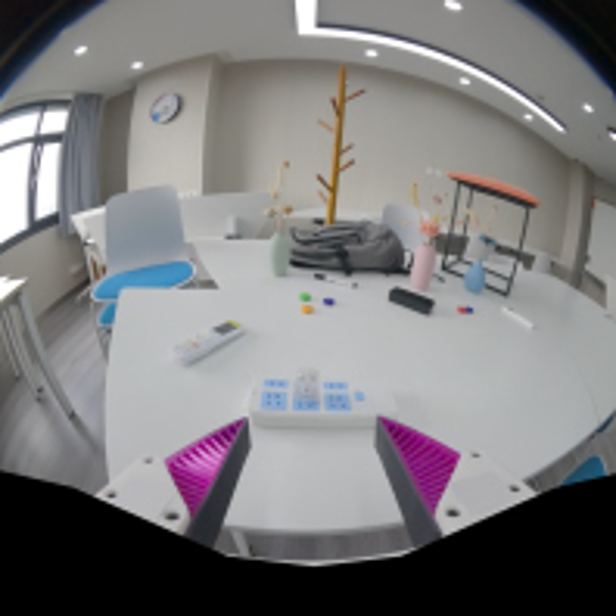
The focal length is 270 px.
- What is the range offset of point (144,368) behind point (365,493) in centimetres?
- approximately 17 centimeters
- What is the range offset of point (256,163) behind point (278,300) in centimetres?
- approximately 193 centimeters
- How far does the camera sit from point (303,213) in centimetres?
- approximately 241 centimeters
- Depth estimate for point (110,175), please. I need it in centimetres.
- approximately 262 centimeters
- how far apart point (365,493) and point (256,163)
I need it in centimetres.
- approximately 308 centimeters
